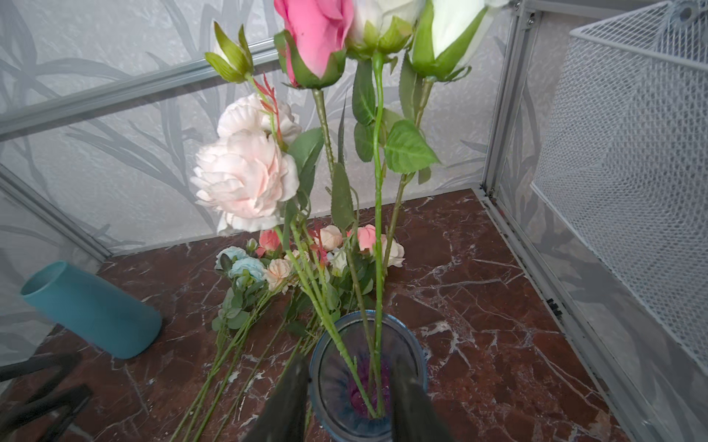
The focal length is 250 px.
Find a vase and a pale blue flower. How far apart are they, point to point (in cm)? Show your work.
Vase: pixel (335, 396), depth ≈ 22.2 cm
Pale blue flower: pixel (249, 264), depth ≈ 56.1 cm
Gap in the image plane ≈ 21.4 cm
Depth gap = 56.1 - 22.2 = 33.9 cm
Straight-line distance = sqrt(gap in the image plane^2 + depth gap^2) = sqrt(21.4^2 + 33.9^2) = 40.1 cm
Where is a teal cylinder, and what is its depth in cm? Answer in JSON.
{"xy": [75, 297], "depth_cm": 42.0}
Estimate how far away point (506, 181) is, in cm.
62.1
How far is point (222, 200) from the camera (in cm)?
15.7
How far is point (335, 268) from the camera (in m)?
0.495
